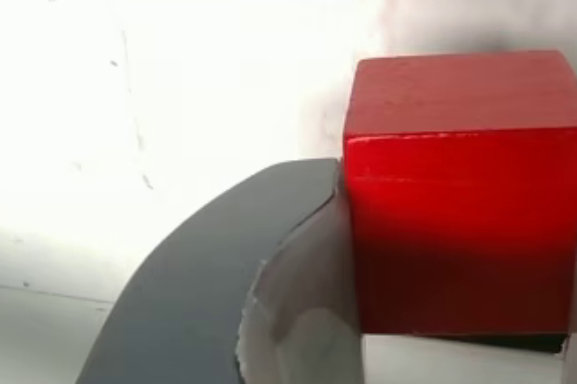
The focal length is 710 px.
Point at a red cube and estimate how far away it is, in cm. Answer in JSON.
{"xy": [473, 152], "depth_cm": 10.7}
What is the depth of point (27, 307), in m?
0.296
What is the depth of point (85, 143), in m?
0.246
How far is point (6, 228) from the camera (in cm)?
27.3
